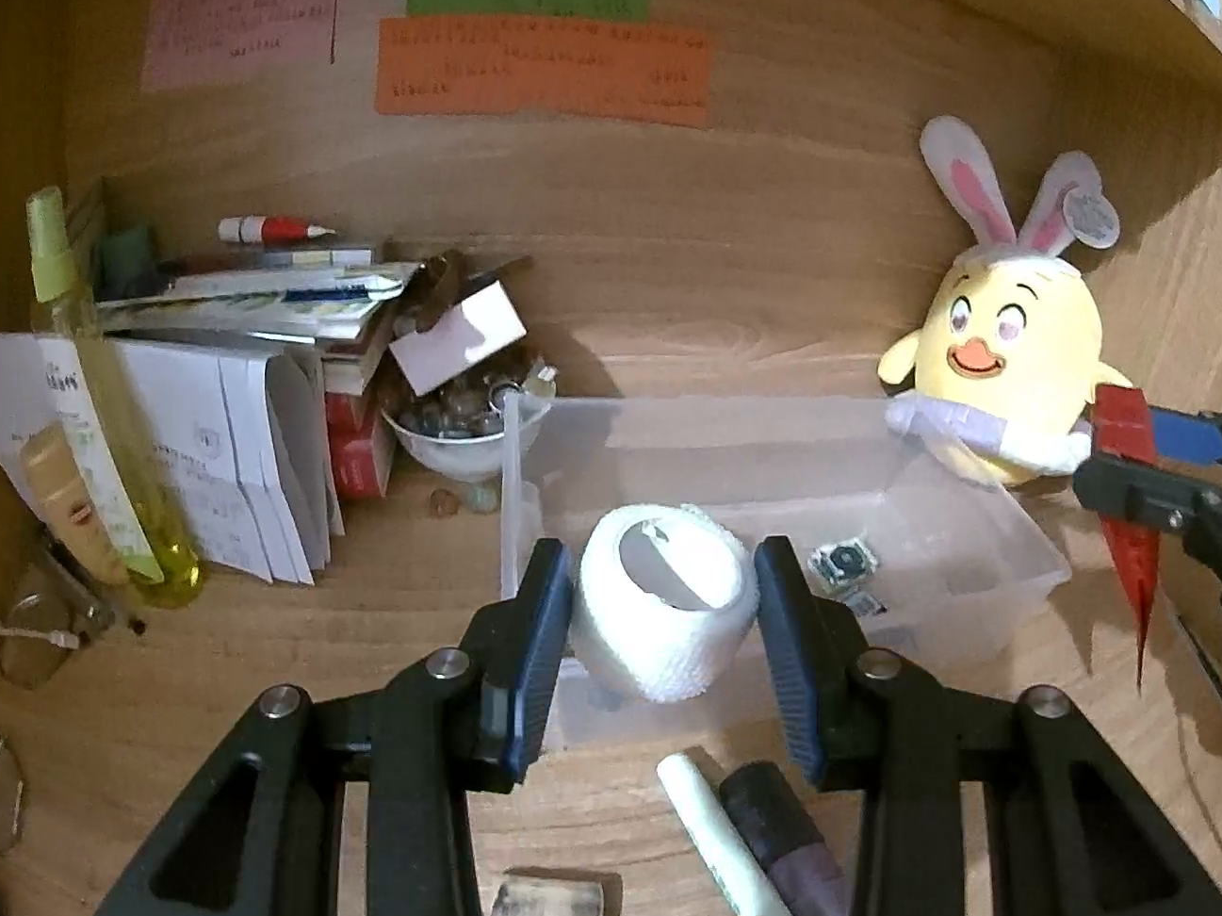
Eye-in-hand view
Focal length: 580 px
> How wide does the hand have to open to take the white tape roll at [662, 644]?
3.5cm.
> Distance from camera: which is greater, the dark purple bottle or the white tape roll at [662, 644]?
The dark purple bottle.
